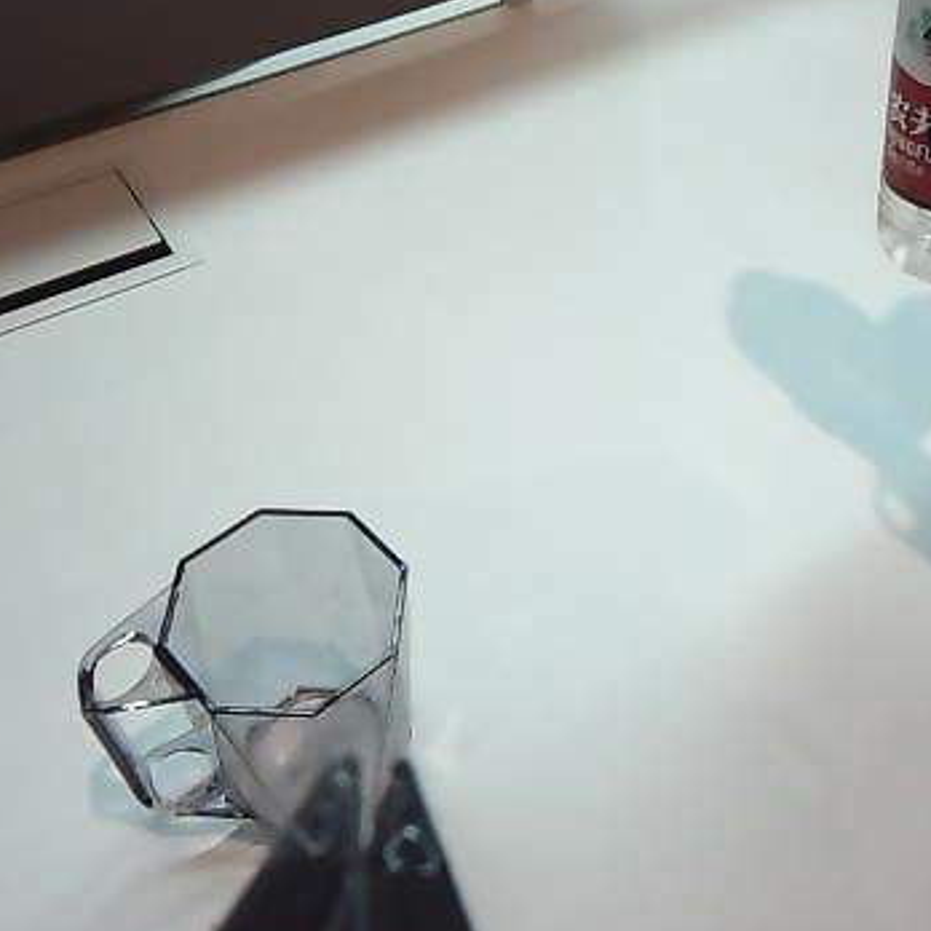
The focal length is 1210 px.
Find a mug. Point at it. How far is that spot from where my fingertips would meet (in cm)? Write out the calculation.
Where the fingertips would meet: at (372, 805), depth ≈ 9.5 cm
Mug: at (263, 678), depth ≈ 46.9 cm
Ahead = object depth − fingertip depth = 46.9 − 9.5 = 37.4 cm
Right of the fingertips ≈ -7.8 cm
Down from the fingertips ≈ 10.1 cm
Straight-line distance = √(ahead² + right² + down²) = √(37.4² + (-7.8)² + 10.1²) = 39.5 cm
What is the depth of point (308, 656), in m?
0.48
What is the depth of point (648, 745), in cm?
46.5
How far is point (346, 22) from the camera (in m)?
0.80
